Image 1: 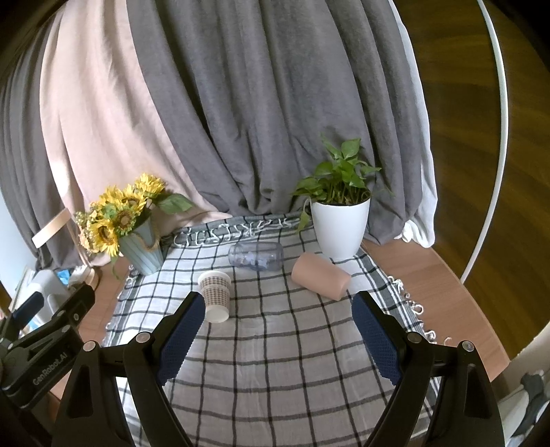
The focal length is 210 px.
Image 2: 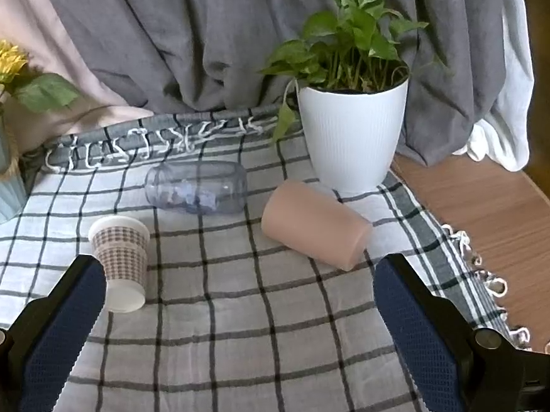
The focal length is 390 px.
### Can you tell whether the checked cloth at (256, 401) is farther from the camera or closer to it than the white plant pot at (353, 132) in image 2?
closer

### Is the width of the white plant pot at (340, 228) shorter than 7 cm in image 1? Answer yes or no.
no

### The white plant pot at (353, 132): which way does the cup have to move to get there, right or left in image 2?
right

